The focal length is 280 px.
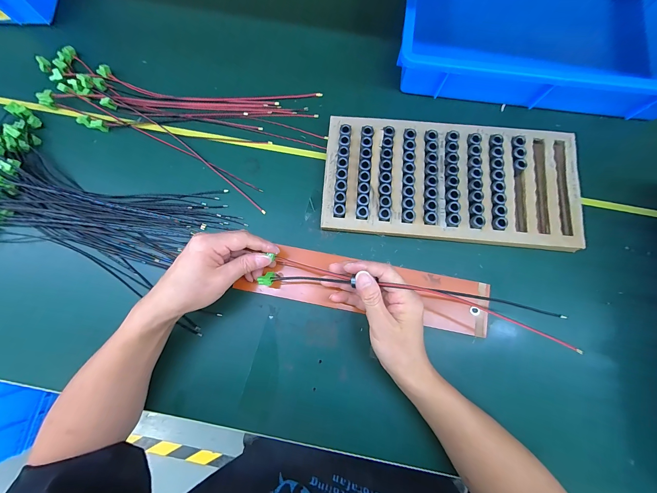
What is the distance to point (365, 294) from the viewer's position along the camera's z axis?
29.9 cm

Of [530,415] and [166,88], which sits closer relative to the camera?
[530,415]

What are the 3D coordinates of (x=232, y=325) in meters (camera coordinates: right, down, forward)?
(-0.132, 0.109, 0.382)

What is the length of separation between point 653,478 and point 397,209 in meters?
0.457

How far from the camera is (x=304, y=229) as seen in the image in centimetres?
41.1

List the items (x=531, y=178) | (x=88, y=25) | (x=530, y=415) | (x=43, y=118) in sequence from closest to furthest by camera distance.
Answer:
1. (x=530, y=415)
2. (x=531, y=178)
3. (x=43, y=118)
4. (x=88, y=25)

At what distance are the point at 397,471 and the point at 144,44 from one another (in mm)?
758

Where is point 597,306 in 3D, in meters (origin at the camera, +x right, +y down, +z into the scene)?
(0.369, 0.082, 0.382)

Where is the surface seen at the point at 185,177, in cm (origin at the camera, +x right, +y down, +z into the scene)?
(-21.6, -10.4, 42.1)

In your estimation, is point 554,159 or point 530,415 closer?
point 530,415

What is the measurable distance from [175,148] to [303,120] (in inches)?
8.02

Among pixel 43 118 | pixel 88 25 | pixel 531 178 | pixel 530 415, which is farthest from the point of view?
pixel 88 25

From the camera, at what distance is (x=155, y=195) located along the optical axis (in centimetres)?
41.4

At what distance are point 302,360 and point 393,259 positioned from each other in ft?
0.619

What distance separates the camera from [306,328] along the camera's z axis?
38.2cm

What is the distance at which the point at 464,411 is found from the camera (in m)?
0.296

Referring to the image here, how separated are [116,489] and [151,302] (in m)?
0.184

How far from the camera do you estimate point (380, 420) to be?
35.3 centimetres

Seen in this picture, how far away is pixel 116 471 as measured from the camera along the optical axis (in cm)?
28.9

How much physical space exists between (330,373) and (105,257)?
0.361 meters

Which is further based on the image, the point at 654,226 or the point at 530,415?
the point at 654,226

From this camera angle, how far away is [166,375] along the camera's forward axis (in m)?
0.365

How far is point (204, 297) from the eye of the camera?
0.312m
